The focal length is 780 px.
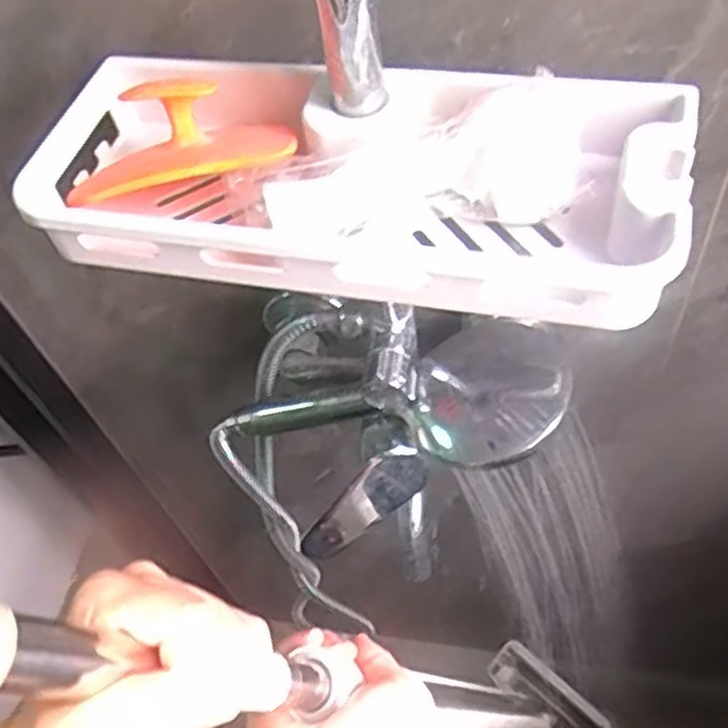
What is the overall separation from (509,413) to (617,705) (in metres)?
0.846

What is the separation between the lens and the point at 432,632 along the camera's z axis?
1.080 metres

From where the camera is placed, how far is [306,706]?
0.367 meters

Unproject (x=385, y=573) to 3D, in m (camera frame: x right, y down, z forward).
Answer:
(0.028, 0.279, 1.042)

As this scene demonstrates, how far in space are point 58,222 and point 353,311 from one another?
19.3 cm

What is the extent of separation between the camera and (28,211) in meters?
0.342

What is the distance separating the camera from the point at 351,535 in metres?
0.499

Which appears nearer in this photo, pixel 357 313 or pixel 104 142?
pixel 104 142

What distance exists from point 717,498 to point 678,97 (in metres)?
0.503

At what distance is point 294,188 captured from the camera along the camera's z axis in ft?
1.091

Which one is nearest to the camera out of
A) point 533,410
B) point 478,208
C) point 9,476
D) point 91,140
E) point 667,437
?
point 478,208

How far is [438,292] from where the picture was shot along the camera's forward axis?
1.038 feet

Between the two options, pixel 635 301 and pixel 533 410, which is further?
pixel 533 410

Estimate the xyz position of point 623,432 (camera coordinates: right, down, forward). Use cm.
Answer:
(21.8, 5.8, 65.6)

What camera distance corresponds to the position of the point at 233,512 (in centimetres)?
96.8

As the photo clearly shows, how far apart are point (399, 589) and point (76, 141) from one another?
0.814 m

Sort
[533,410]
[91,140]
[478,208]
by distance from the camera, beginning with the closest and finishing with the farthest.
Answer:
[478,208] < [91,140] < [533,410]

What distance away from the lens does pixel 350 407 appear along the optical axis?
50.2cm

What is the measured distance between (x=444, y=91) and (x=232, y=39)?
12.1cm

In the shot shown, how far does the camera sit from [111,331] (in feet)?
2.168

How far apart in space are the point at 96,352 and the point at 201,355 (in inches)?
4.01

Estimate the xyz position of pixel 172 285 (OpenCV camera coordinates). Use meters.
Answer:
(-0.149, -0.061, 0.608)

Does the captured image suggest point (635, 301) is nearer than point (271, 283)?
Yes
